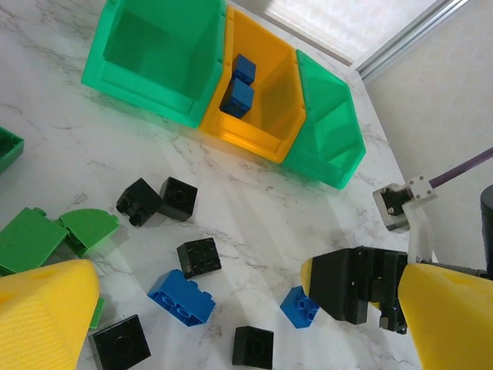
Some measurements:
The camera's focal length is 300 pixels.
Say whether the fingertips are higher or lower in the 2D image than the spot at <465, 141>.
The fingertips are lower in the 2D image.
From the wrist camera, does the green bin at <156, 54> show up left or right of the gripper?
The green bin at <156, 54> lies to the gripper's left.
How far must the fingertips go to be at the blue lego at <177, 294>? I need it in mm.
From the end effector fingertips to the blue lego at <177, 294> it is 165 mm.
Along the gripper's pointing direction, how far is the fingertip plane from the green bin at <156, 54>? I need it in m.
The axial distance from the jaws to the green bin at <156, 54> is 0.344 m.
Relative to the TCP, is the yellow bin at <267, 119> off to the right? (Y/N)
Y
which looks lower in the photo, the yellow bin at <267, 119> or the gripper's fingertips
The gripper's fingertips are lower in the photo.
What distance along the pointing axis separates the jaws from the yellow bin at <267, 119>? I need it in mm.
Along the gripper's pointing direction, the yellow bin at <267, 119> lies ahead of the fingertips by 354 mm.
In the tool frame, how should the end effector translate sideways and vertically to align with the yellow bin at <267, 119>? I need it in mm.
The alignment correction needed for the yellow bin at <267, 119> in the gripper's own frame is 24 mm right and 61 mm down.
